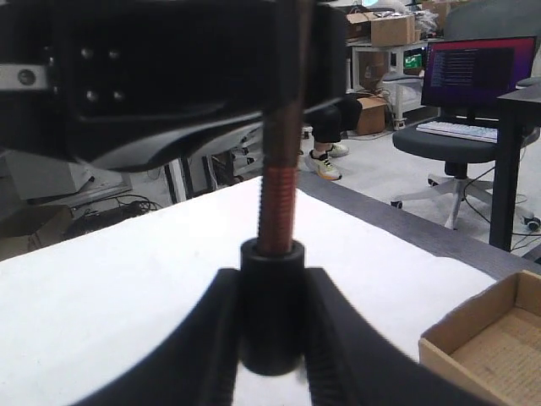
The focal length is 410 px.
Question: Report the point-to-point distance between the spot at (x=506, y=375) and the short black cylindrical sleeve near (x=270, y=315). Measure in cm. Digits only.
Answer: 34.4

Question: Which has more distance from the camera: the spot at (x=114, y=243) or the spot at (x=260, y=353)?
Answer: spot at (x=114, y=243)

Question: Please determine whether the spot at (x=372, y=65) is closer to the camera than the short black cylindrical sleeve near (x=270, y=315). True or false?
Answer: false

